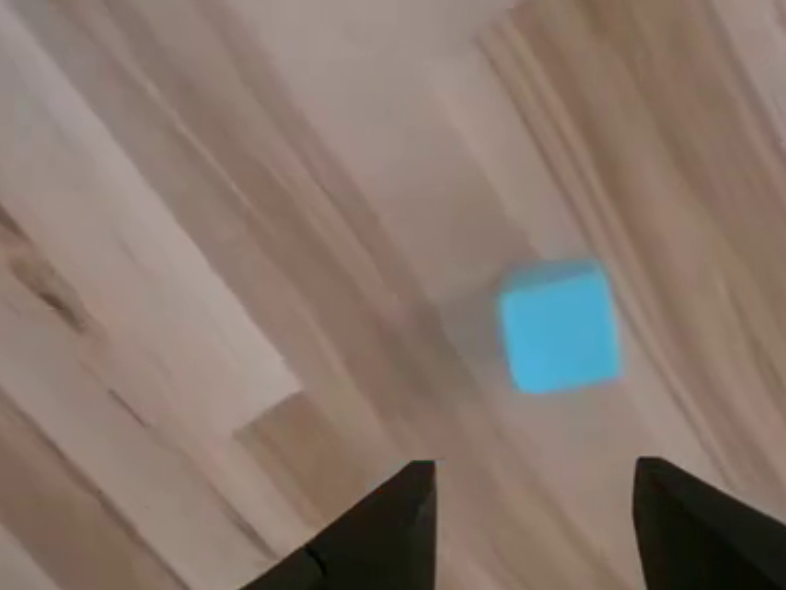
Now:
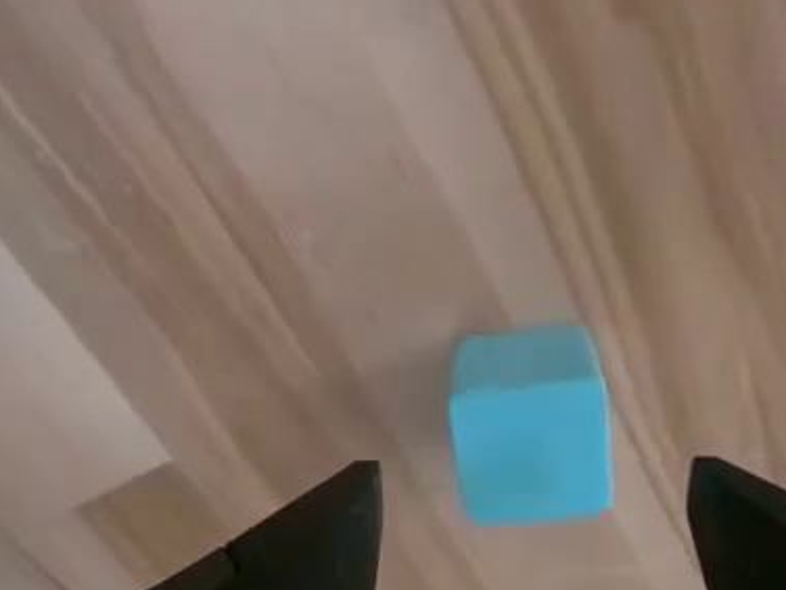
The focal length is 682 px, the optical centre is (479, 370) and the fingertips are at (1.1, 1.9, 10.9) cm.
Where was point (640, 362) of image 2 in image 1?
[639, 281]
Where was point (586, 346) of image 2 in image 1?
[595, 269]
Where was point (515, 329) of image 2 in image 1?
[542, 262]
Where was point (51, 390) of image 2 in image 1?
[218, 342]
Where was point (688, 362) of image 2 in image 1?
[675, 278]
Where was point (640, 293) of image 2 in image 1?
[633, 230]
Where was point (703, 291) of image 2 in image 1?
[679, 223]
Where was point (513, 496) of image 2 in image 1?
[547, 369]
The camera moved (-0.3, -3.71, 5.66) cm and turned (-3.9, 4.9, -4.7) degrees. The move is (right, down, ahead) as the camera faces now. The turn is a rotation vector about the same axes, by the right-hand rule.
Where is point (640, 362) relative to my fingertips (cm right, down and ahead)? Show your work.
Same point in image 1: (639, 281)
Lens distortion: small
Corrected for the turn = (639, 281) rotated by (3.9, -4.9, 4.7) degrees = (588, 246)
Parallax in y = 246 − 362 = -116 px
Pixels from centre = 246 − 370 = -124 px
Depth = (focal length × move down − pixels from centre × move ahead) ÷ parallax = (682 × (-3.71) − (-124) × 5.66) ÷ (-116) = (-2530.22 − (-701.84)) ÷ (-116) = -1828.38 ÷ (-116) = 15.8 cm
Right of the camera = (x − centre x) × depth ÷ focal length = (640 − 479) × 15.8 ÷ 682 = 3.7 cm
Down from the camera = (y − centre y) × depth ÷ focal length = (362 − 370) × 15.8 ÷ 682 = -0.2 cm
Offset = (right, down, depth) − fingertips = (3.7, -0.2, 15.8) − (1.1, 1.9, 10.9) = (2.6, -2.1, 4.9) cm
Would the fingertips close on that exact spot? no
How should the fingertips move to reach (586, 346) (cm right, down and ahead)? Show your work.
Same point in image 1: (595, 269)
Lens distortion: small
Corrected for the turn = (595, 269) rotated by (3.9, -4.9, 4.7) degrees = (547, 230)
Parallax in y = 230 − 346 = -116 px
Pixels from centre = 230 − 370 = -140 px
Depth = (focal length × move down − pixels from centre × move ahead) ÷ parallax = (682 × (-3.71) − (-140) × 5.66) ÷ (-116) = (-2530.22 − (-792.4)) ÷ (-116) = -1737.82 ÷ (-116) = 15.0 cm
Right of the camera = (x − centre x) × depth ÷ focal length = (586 − 479) × 15.0 ÷ 682 = 2.4 cm
Down from the camera = (y − centre y) × depth ÷ focal length = (346 − 370) × 15.0 ÷ 682 = -0.5 cm
Offset = (right, down, depth) − fingertips = (2.4, -0.5, 15.0) − (1.1, 1.9, 10.9) = (1.3, -2.4, 4.1) cm
Would the fingertips close on that exact spot? no
